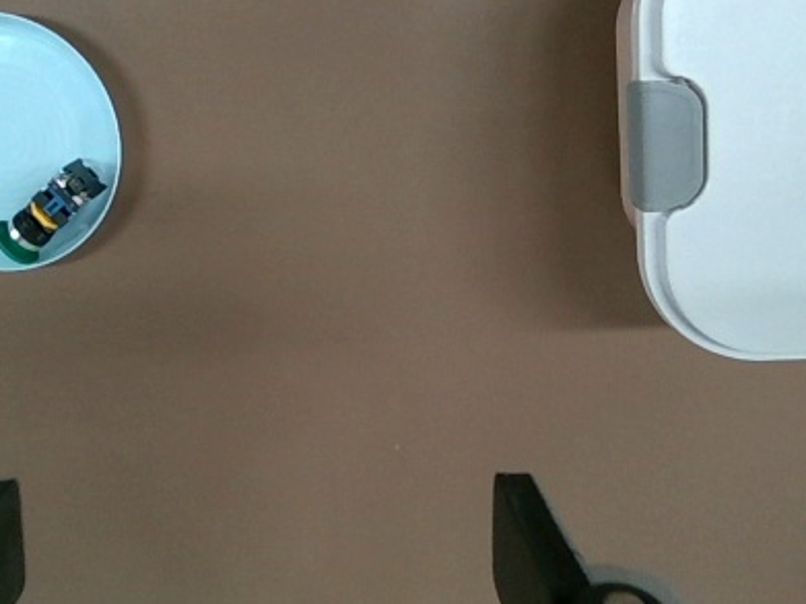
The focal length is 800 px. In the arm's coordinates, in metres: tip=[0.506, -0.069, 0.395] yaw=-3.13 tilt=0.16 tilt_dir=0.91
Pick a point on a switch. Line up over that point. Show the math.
Switch: pixel (52, 205)
Spot straight below the gripper: (356, 154)
Gap right in the image ≈ -0.204 m
Gap up in the image ≈ -0.028 m
Image right, in the arm's axes = (cos(yaw), sin(yaw)) = (cos(-3.13), sin(-3.13)) = (-1.000, -0.012)
Image up, in the arm's axes = (-sin(yaw), cos(yaw)) = (0.012, -1.000)
Move = gap right * image right + gap up * image up = -0.204 * (-1.000, -0.012) + (-0.028) * (0.012, -1.000) = (0.204, 0.030) m
New position = tip + move = (0.506, -0.069) + (0.204, 0.030) = (0.710, -0.039) m
Length of the move = sqrt(0.204^2 + 0.030^2) = 0.206 m
Lined up before moving (within 0.02 m)? 0.206 >= 0.02, so no
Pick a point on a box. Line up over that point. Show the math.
Box: pixel (802, 200)
Spot straight below the gripper: (356, 154)
Gap right in the image ≈ 0.225 m
Gap up in the image ≈ 0.004 m
Image right, in the arm's axes = (cos(yaw), sin(yaw)) = (cos(-3.13), sin(-3.13)) = (-1.000, -0.012)
Image up, in the arm's axes = (-sin(yaw), cos(yaw)) = (0.012, -1.000)
Move = gap right * image right + gap up * image up = 0.225 * (-1.000, -0.012) + 0.004 * (0.012, -1.000) = (-0.225, -0.007) m
New position = tip + move = (0.506, -0.069) + (-0.225, -0.007) = (0.281, -0.076) m
Length of the move = sqrt((-0.225)^2 + (-0.007)^2) = 0.225 m
Lined up before moving (within 0.02 m)? 0.225 >= 0.02, so no
